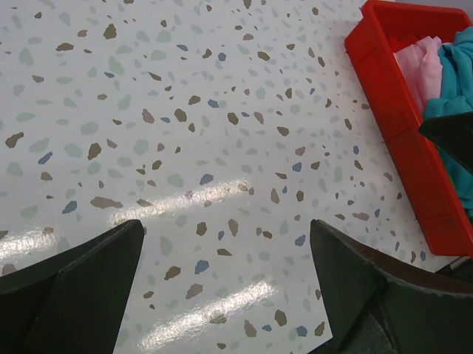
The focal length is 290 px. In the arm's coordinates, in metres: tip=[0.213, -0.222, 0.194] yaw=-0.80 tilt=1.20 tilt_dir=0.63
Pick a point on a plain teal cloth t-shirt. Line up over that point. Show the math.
Plain teal cloth t-shirt: at (455, 99)
Where the gripper would land: (173, 254)
Error right in the image ≈ 0.377 m
Error up in the image ≈ 0.221 m
Image right, in the arm's axes = (cos(yaw), sin(yaw)) = (cos(-0.80), sin(-0.80)) = (0.697, -0.717)
Image up, in the arm's axes = (-sin(yaw), cos(yaw)) = (0.717, 0.697)
Move = error right × image right + error up × image up = 0.377 × (0.697, -0.717) + 0.221 × (0.717, 0.697) = (0.421, -0.116) m
Target = tip + move = (0.213, -0.222) + (0.421, -0.116) = (0.634, -0.338) m
Distance to move = √(0.421² + (-0.116)²) = 0.437 m
Lined up before the move (within 0.02 m)? 0.437 ≥ 0.02, so no
